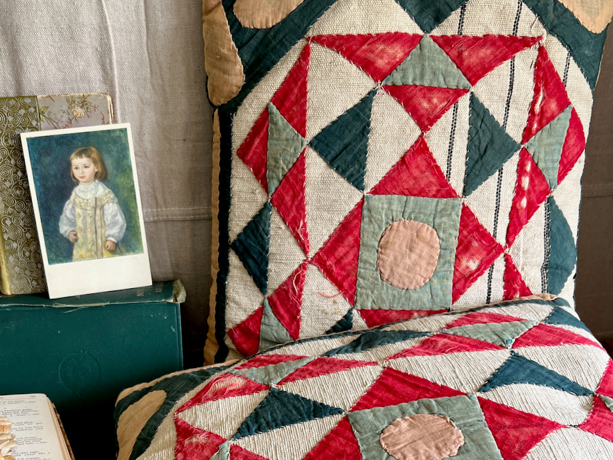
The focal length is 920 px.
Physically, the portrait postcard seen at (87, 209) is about 148 millimetres in length.
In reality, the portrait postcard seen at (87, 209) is 96 millimetres wide.
